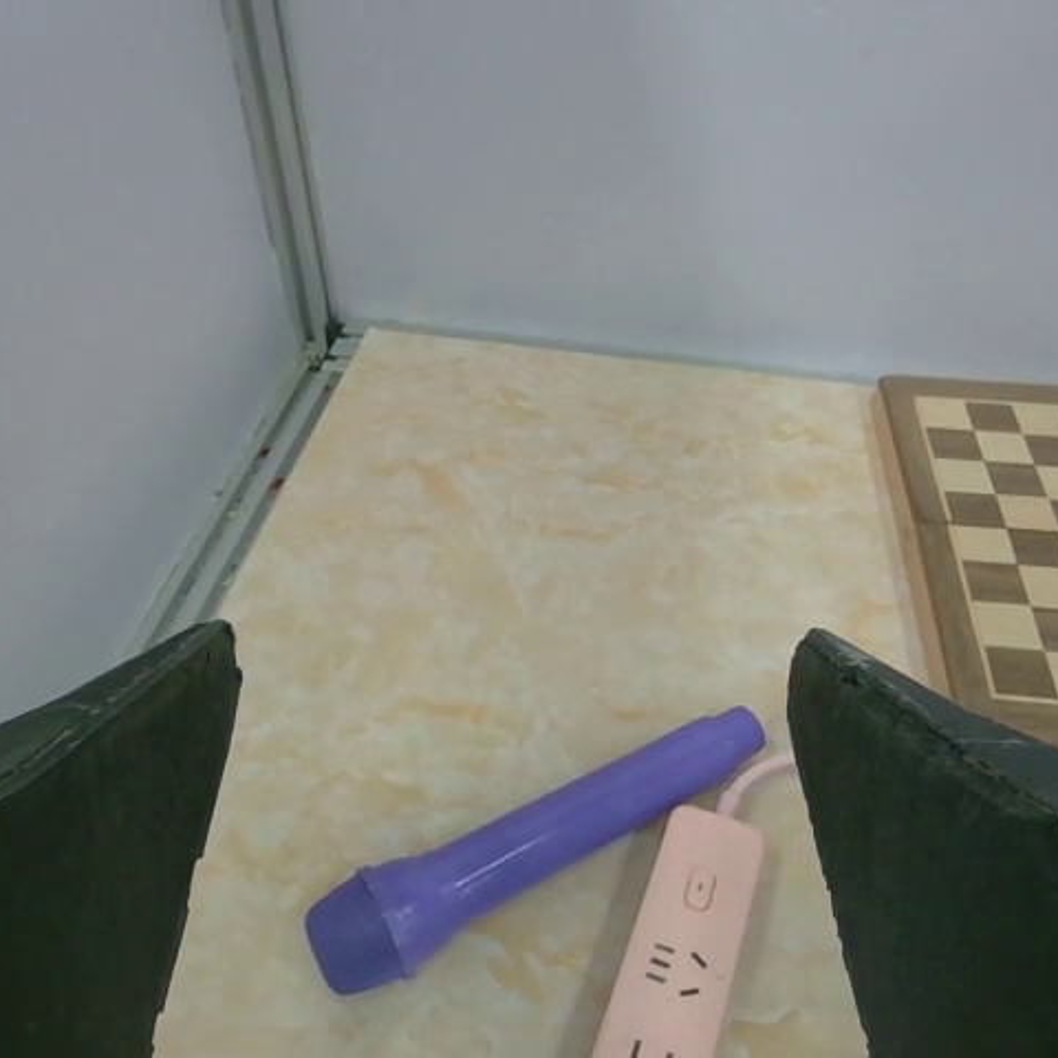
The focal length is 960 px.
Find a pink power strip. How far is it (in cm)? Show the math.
Position in the image: (664, 1015)
Edge pixels: (633, 928), (737, 963)
Size in the image = sqrt((737 - 633)^2 + (963 - 928)^2) = 110 px
Real size ≈ 4.4 cm
Depth = focal length * real size / size in the image = 960 * 4.4 / 110 = 38.4 cm
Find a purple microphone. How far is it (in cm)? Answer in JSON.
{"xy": [386, 920], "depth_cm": 38.7}
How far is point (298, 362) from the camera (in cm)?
76.8
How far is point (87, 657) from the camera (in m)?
0.556
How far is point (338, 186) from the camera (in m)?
0.704
